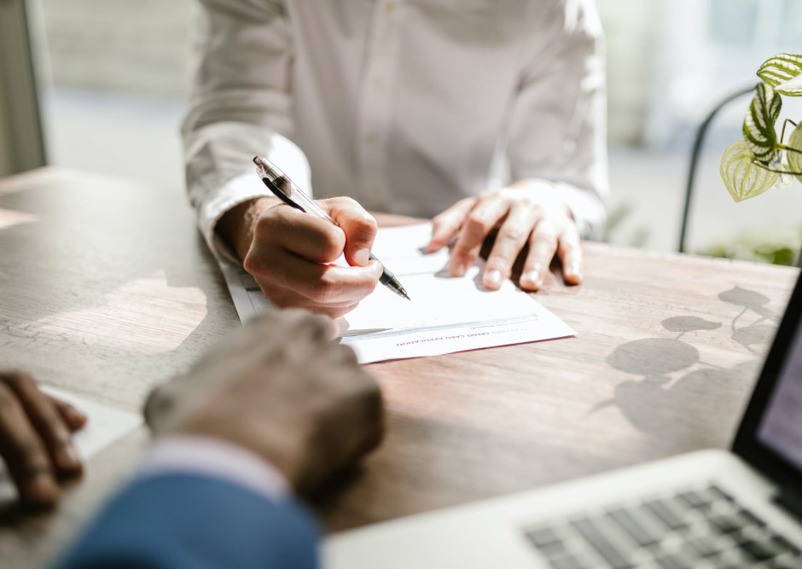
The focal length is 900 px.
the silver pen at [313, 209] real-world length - 15.2 cm.
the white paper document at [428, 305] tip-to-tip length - 26.0 cm.
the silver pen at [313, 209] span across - 0.9 cm.
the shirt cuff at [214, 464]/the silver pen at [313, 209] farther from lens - The silver pen.
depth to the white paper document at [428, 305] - 67.9 cm.
